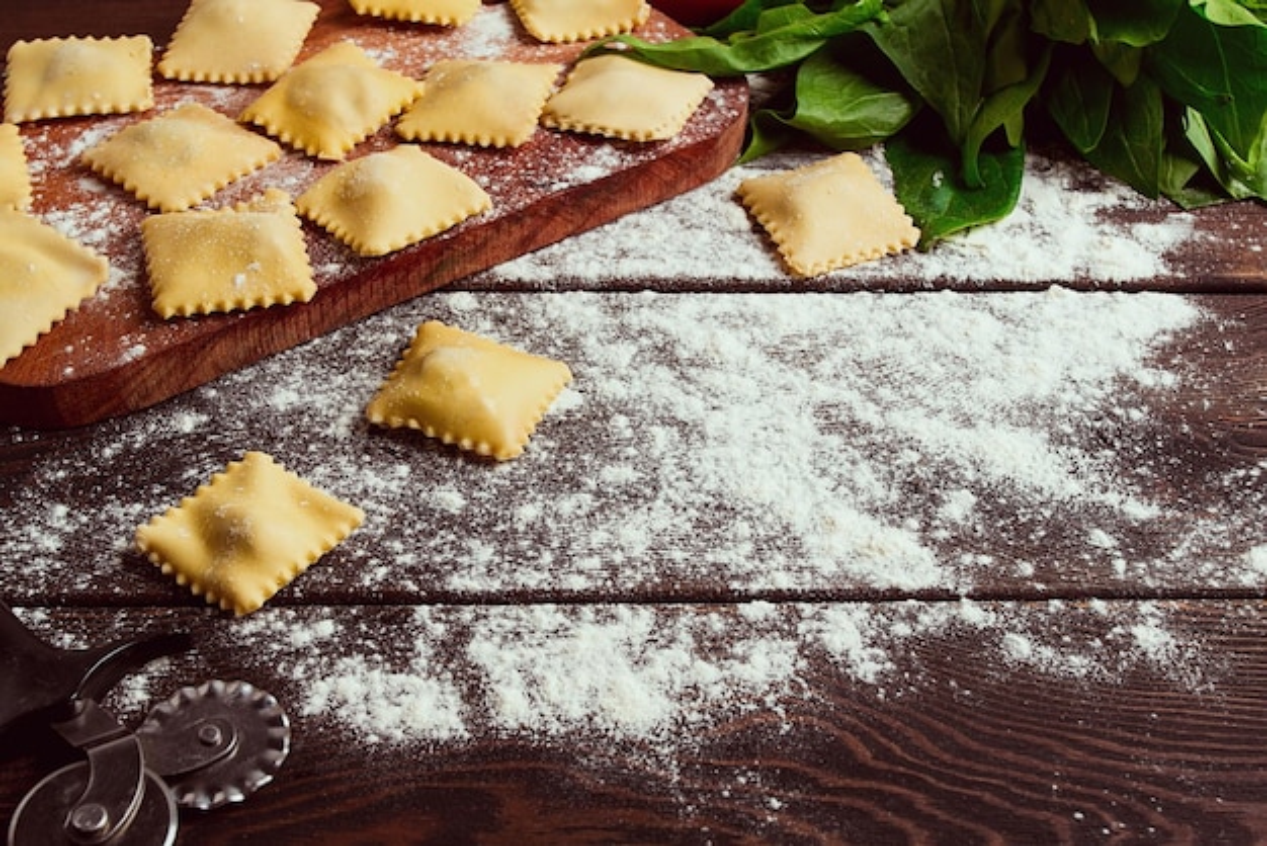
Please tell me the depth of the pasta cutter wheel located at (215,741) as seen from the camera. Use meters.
0.562 meters
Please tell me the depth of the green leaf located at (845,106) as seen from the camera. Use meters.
0.739 meters
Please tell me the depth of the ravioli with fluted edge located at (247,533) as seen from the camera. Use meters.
0.601 meters
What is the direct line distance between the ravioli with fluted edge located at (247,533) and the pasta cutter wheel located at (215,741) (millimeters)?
64 millimeters
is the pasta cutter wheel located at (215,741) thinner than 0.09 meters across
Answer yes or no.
yes
